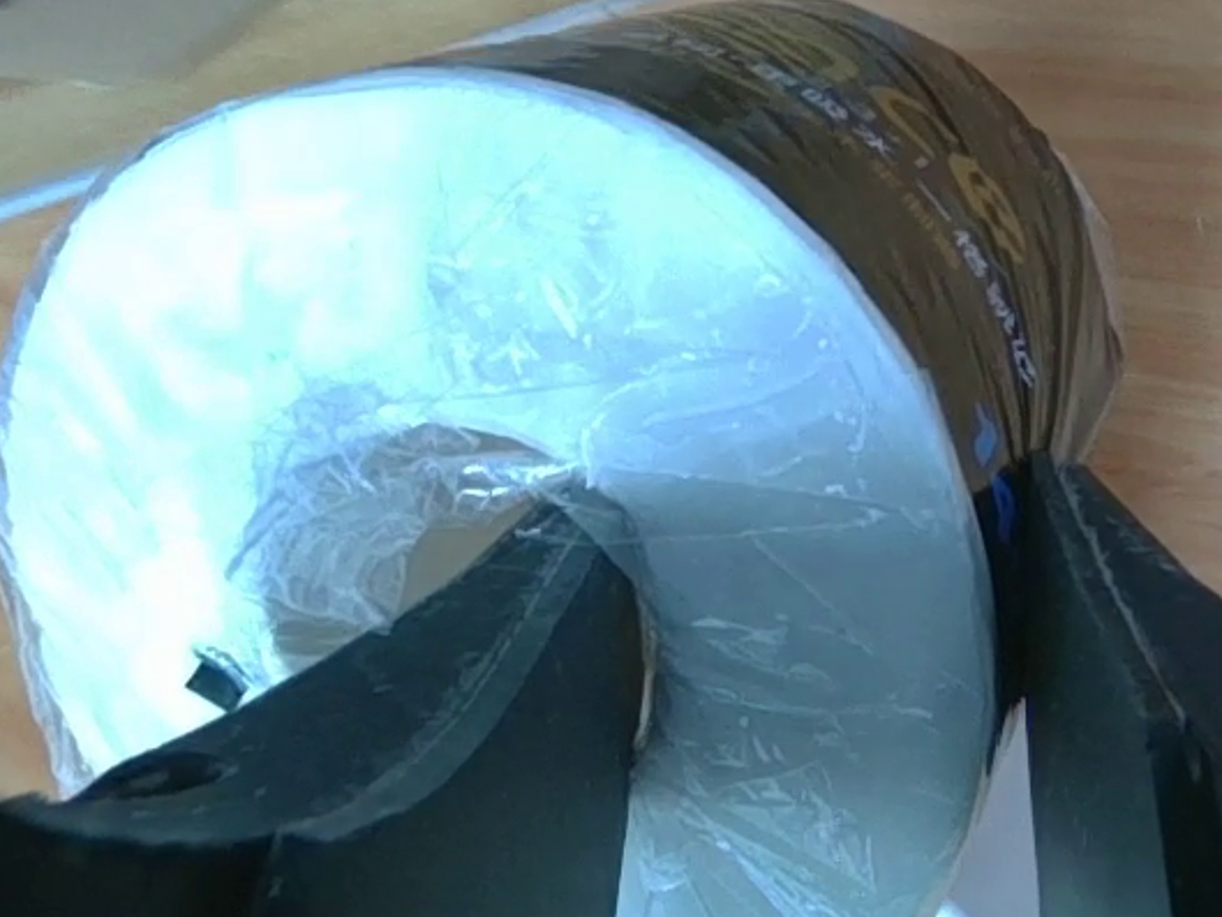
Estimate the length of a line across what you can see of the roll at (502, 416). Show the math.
Actual span ≈ 9.2 cm
Opposite edges: (117, 173), (994, 728)
Apparent span = sqrt((994 - 117)^2 + (728 - 173)^2) = 1038 px
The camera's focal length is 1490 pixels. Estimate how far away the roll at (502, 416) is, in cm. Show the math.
Distance from the camera = focal length * actual span / apparent span = 1490 * 9.2 / 1038 = 13.2 cm
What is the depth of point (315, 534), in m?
0.14
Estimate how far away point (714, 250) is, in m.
0.12
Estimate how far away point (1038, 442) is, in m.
0.15
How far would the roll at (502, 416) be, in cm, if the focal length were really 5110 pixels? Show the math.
Distance from the camera = focal length * actual span / apparent span = 5110 * 9.2 / 1038 = 45.3 cm
